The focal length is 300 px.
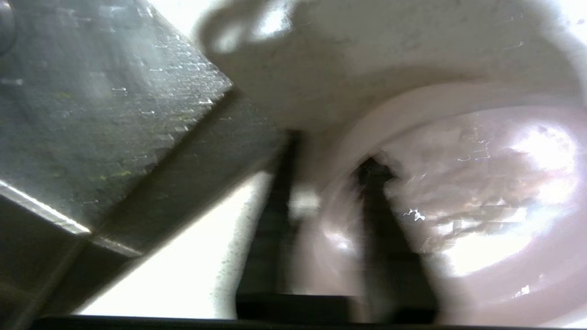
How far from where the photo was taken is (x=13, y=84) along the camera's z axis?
348 millimetres

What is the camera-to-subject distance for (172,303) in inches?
8.23

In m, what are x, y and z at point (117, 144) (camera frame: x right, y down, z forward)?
(-0.239, -0.032, 0.392)

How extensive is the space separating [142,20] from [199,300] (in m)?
0.265

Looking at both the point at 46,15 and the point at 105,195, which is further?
the point at 105,195

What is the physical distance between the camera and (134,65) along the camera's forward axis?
32.0 cm

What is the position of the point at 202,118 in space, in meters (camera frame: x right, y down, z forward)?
(-0.112, -0.060, 0.352)

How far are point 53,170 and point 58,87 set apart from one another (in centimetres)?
15.4

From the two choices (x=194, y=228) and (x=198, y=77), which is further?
(x=198, y=77)

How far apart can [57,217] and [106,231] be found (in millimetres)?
84

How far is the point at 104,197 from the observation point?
45.8 cm

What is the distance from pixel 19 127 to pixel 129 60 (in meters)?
0.207

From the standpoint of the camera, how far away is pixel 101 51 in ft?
1.029

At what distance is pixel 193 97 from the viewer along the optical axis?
0.338m

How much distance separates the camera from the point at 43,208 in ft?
1.554

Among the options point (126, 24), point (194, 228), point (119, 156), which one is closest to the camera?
point (194, 228)

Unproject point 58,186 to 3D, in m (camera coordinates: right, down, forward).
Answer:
(-0.368, 0.028, 0.452)

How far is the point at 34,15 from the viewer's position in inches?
11.61

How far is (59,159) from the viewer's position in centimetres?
41.8

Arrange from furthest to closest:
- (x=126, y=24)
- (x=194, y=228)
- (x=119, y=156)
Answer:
1. (x=119, y=156)
2. (x=126, y=24)
3. (x=194, y=228)

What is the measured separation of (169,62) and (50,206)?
360 millimetres

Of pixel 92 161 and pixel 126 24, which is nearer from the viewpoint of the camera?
pixel 126 24

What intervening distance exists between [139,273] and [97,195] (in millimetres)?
333
